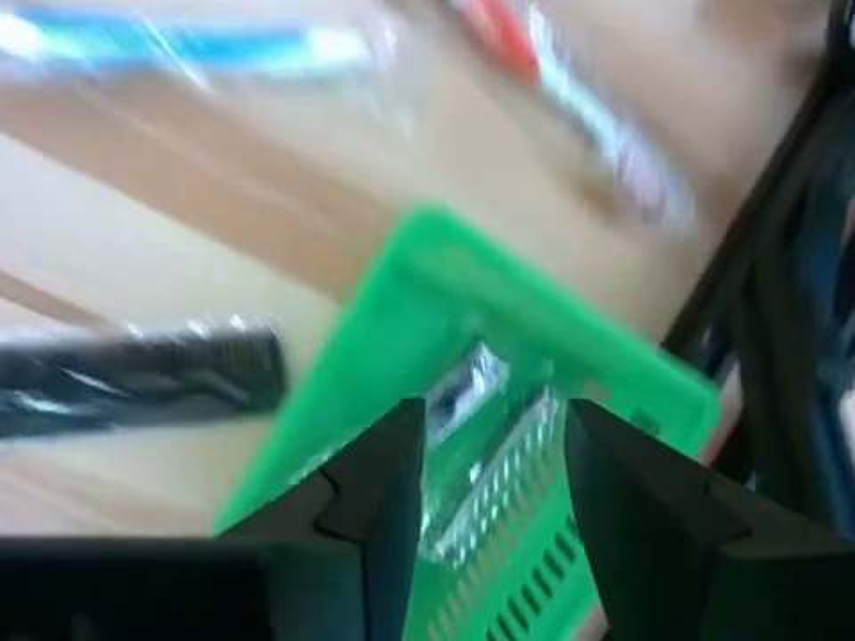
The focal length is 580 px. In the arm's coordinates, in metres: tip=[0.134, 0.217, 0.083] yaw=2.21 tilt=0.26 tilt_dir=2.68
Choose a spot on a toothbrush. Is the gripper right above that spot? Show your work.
Toothbrush: at (95, 41)
Where the gripper would land: (413, 315)
Error right in the picture ≈ -0.085 m
Error up in the picture ≈ 0.078 m
Picture right, in the arm's axes = (cos(yaw), sin(yaw)) = (cos(2.21), sin(2.21)) = (-0.597, 0.803)
Picture up, in the arm's axes = (-sin(yaw), cos(yaw)) = (-0.803, -0.597)
Move = error right · picture right + error up · picture up = -0.085 · (-0.597, 0.803) + 0.078 · (-0.803, -0.597) = (-0.012, -0.115) m
New position = tip + move = (0.134, 0.217) + (-0.012, -0.115) = (0.122, 0.102) m
Distance to move = √((-0.012)² + (-0.115)²) = 0.116 m
Lined up (within 0.02 m)? 0.116 ≥ 0.02, so no
